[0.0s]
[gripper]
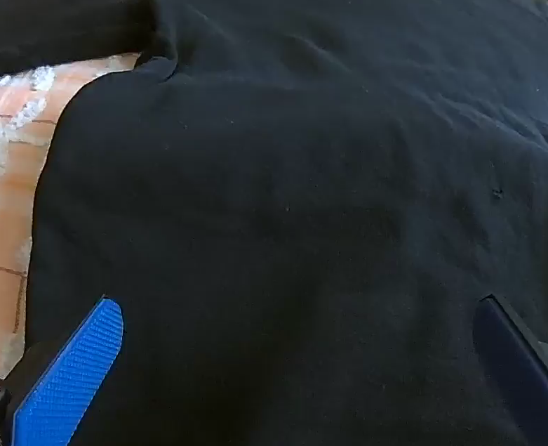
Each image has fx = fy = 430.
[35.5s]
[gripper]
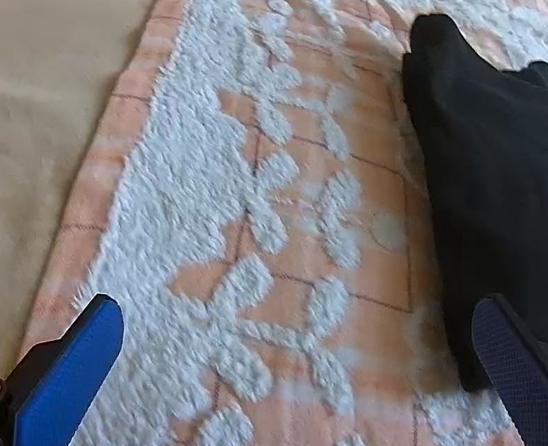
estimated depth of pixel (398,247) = 19.6cm
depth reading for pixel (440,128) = 21.5cm
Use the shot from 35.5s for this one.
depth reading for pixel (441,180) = 20.0cm
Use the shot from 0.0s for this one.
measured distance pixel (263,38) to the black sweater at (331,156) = 10.9cm
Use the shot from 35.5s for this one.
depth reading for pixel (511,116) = 23.1cm
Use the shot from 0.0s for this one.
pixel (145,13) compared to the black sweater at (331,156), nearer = the black sweater at (331,156)
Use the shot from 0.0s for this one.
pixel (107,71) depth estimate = 21.9cm
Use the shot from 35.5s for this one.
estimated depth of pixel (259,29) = 25.4cm
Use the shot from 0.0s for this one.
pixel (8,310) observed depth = 15.1cm
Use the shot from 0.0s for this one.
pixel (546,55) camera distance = 28.5cm
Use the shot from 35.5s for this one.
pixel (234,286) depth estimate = 16.9cm
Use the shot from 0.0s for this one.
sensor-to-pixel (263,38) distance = 23.6cm
